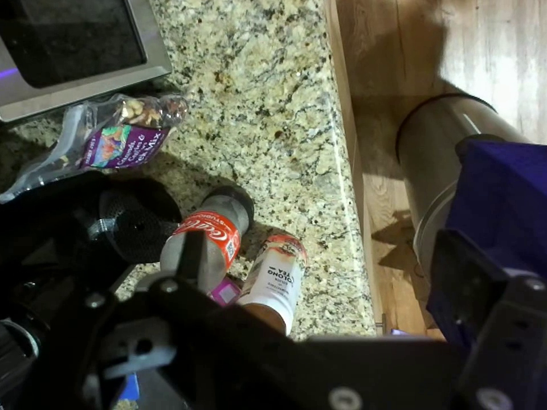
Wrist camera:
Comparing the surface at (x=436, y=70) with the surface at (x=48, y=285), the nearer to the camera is the surface at (x=48, y=285).
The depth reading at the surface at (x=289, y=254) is fifty-three centimetres.
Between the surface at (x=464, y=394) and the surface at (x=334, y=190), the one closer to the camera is the surface at (x=464, y=394).
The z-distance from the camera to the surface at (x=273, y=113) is fifty-one centimetres.
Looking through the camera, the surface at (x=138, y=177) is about fifty-nine centimetres away.
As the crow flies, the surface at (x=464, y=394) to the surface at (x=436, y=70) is one hundred thirty-six centimetres.
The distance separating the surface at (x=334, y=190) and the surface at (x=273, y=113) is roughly twelve centimetres.
